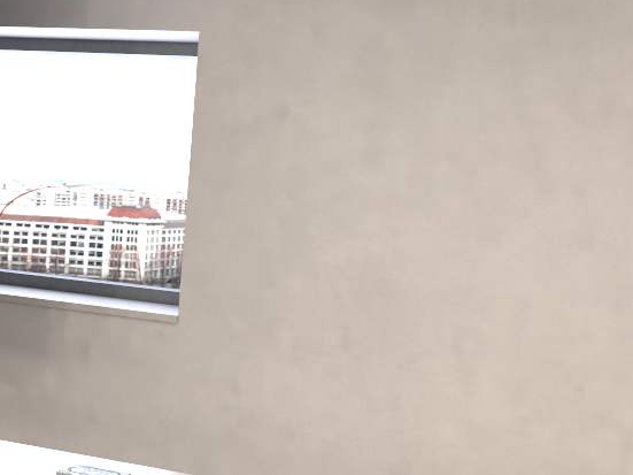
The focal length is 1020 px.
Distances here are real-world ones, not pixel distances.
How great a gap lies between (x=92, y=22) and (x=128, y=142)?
2.38 feet

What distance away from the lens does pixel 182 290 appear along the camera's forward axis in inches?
202

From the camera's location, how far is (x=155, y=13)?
515cm

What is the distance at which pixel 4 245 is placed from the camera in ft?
19.7

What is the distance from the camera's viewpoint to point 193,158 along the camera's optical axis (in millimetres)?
5093

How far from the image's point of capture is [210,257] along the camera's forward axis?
507 centimetres

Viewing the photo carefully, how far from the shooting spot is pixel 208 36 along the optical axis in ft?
16.6

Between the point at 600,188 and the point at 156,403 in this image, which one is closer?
the point at 600,188

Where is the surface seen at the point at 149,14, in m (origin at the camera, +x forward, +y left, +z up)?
(5.17, 0.84, 1.13)

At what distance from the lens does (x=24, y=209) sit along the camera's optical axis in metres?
5.95

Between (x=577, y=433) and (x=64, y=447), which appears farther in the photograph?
(x=64, y=447)

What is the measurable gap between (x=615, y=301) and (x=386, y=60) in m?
1.51

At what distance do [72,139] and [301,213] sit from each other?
5.48ft

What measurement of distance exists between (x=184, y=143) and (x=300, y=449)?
1790mm

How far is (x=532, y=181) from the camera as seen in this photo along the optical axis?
4508mm

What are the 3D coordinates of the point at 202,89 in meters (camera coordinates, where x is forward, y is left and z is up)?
(5.07, 0.56, 0.74)

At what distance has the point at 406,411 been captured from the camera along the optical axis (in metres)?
4.73

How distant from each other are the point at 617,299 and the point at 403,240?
3.26 ft

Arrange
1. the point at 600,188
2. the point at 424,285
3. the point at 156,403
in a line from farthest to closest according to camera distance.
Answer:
the point at 156,403, the point at 424,285, the point at 600,188

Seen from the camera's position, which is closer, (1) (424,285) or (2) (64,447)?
(1) (424,285)

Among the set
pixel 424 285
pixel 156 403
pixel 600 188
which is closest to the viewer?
pixel 600 188

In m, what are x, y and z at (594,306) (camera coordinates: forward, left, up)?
(4.42, -1.22, -0.30)

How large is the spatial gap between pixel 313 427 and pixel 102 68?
93.2 inches
